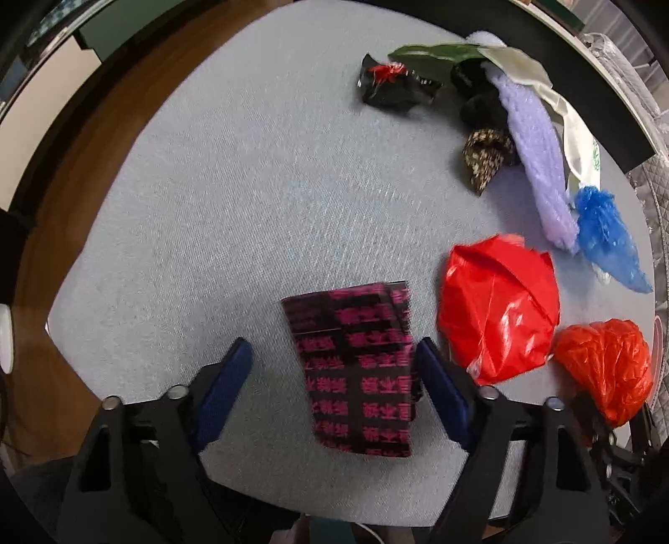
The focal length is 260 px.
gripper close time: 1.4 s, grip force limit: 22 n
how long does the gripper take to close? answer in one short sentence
the gripper takes 1.4 s to close.
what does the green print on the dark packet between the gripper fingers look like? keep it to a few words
the print is pink, not green
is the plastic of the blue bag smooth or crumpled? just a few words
it's crumpled
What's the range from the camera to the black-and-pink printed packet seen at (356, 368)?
0.084 m
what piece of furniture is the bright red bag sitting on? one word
table
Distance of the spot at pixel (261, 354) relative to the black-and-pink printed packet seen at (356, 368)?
0.040 m
